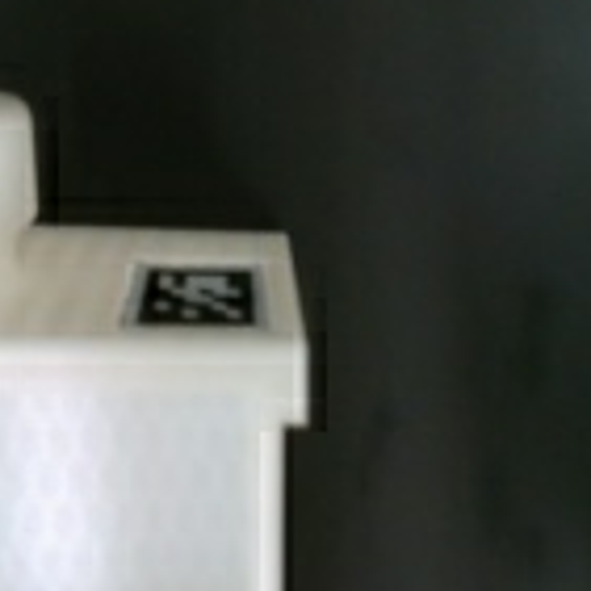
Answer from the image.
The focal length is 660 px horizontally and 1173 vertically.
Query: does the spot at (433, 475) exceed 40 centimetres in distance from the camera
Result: No
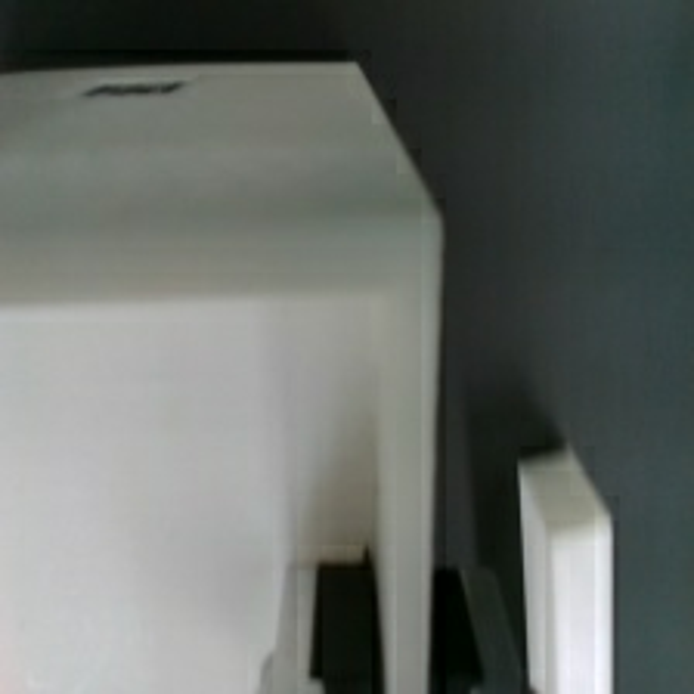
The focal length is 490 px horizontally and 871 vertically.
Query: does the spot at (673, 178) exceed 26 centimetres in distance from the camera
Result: No
